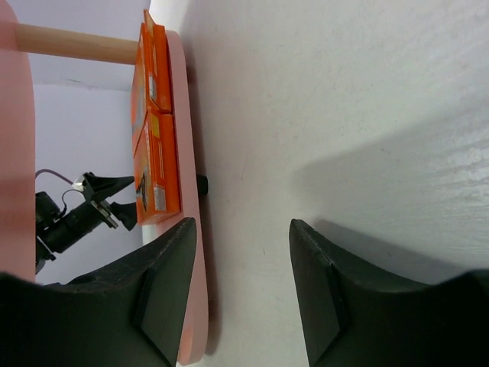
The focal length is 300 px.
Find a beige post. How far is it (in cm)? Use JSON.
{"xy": [36, 40], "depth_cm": 32.9}
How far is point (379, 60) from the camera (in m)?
0.11
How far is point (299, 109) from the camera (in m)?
0.16
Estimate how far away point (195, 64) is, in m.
0.32
